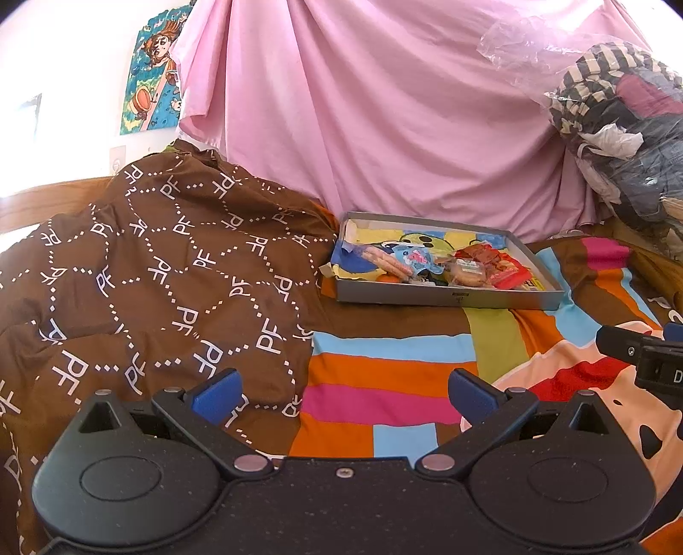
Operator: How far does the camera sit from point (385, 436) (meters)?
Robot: approx. 0.268 meters
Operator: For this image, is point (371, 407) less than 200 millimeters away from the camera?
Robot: nope
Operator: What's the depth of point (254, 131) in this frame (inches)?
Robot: approx. 21.8 inches
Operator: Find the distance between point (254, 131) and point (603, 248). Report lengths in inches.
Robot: approx. 27.0 inches
